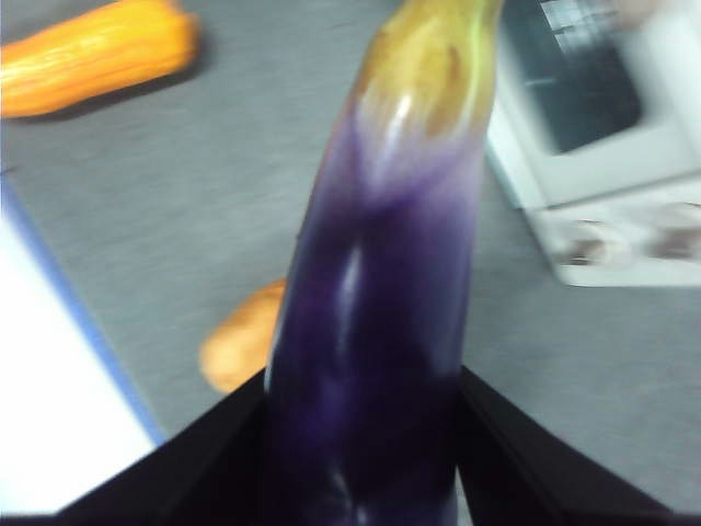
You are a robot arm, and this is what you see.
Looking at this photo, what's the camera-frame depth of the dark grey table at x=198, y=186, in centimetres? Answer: Approx. 34.3 cm.
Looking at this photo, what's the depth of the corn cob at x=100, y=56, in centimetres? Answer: Approx. 29.7 cm.
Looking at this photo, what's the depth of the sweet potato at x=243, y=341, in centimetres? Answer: Approx. 29.9 cm.
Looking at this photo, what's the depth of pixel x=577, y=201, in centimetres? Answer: Approx. 33.9 cm.
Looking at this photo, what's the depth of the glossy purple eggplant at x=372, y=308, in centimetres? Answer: Approx. 8.0 cm.
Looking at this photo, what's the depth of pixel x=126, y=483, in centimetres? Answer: Approx. 7.3 cm.
